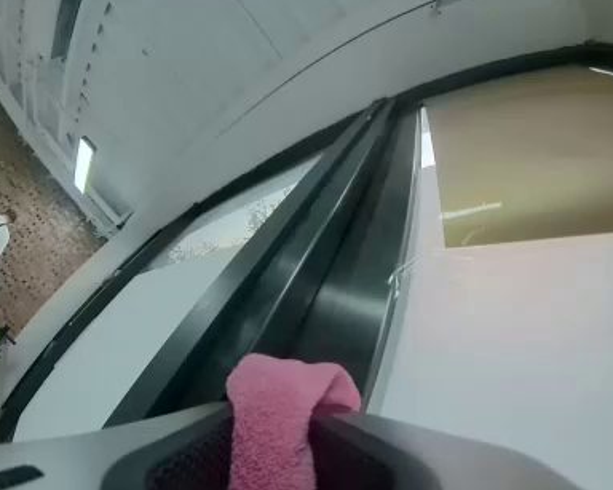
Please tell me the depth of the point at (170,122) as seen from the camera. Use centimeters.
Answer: 166.0
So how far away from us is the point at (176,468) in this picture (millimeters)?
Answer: 47
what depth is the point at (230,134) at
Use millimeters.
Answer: 1438
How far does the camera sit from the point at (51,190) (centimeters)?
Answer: 258.2
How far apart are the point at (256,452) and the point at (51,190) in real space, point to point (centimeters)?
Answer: 473.5
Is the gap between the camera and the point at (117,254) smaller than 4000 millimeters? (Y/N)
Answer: Y.
